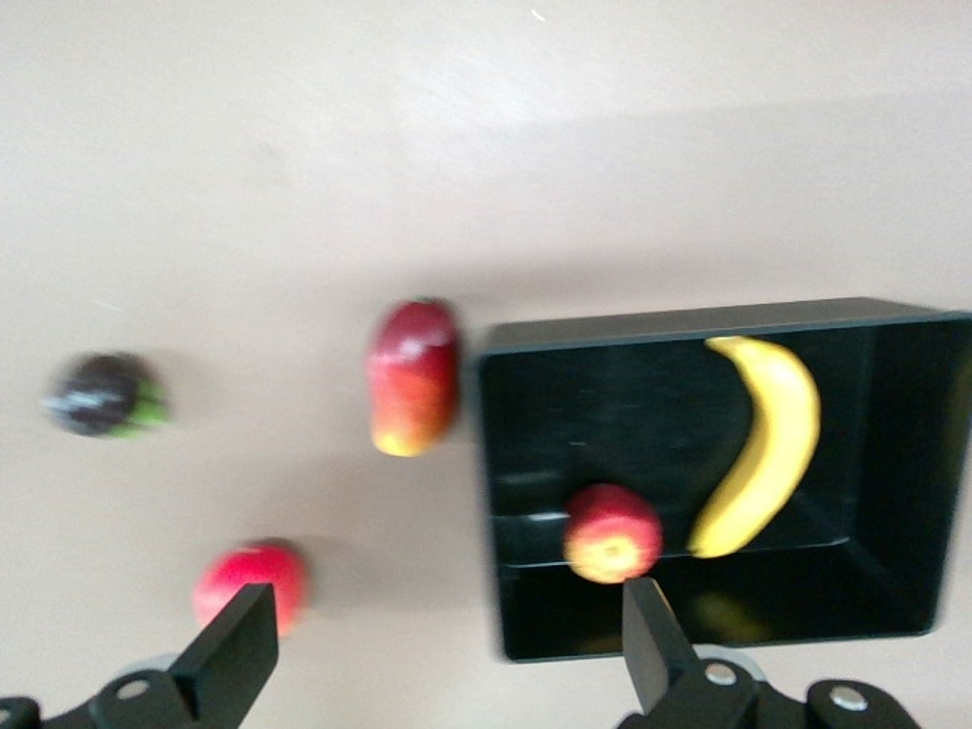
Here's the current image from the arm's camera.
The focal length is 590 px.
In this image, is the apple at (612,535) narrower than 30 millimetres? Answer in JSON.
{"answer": false}
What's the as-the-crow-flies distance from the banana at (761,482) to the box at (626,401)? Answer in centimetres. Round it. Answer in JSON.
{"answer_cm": 12}
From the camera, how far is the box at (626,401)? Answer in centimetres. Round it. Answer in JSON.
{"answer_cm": 47}
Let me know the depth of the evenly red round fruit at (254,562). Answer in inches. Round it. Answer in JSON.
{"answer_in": 18}
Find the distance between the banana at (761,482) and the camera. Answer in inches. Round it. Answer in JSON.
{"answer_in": 18}
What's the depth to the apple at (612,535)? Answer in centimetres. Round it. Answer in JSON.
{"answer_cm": 44}
